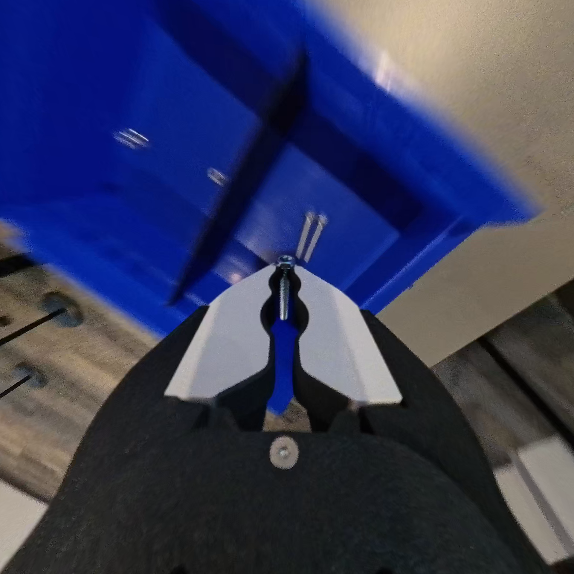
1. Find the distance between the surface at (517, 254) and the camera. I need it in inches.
8.5
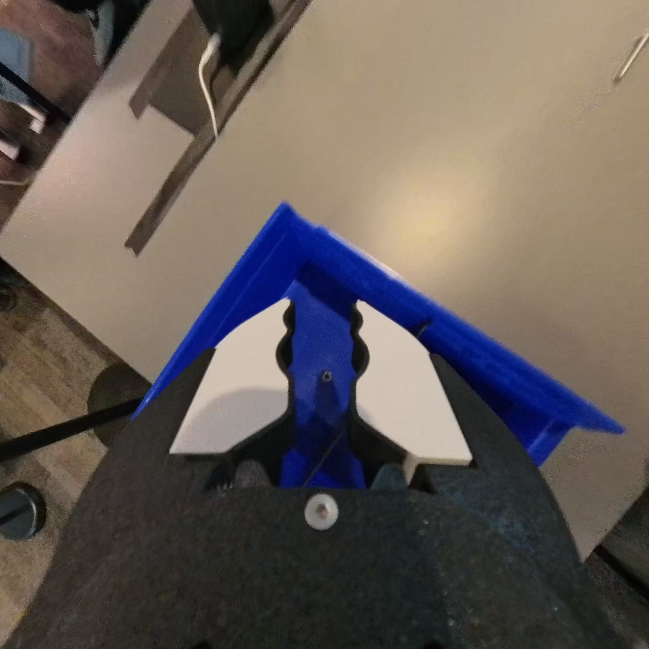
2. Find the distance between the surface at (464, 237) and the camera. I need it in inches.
11.3
